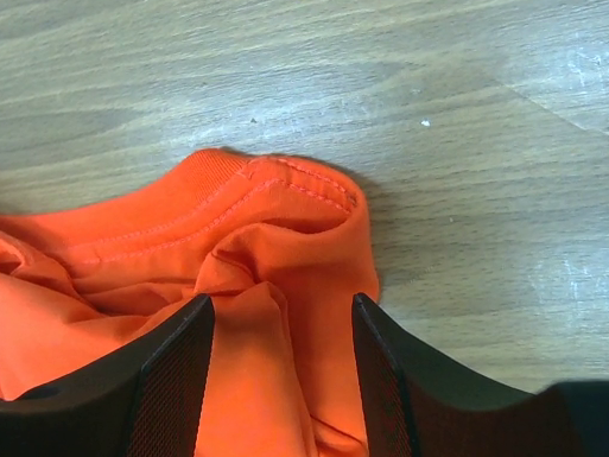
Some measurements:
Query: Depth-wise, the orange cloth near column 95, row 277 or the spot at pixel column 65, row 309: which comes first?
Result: The spot at pixel column 65, row 309
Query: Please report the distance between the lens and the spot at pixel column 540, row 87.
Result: About 14.6 cm
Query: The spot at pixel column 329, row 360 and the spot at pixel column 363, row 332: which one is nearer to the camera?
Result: The spot at pixel column 363, row 332
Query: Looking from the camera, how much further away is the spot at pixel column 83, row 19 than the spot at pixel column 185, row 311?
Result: About 6.0 cm
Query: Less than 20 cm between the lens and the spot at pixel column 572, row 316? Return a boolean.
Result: True
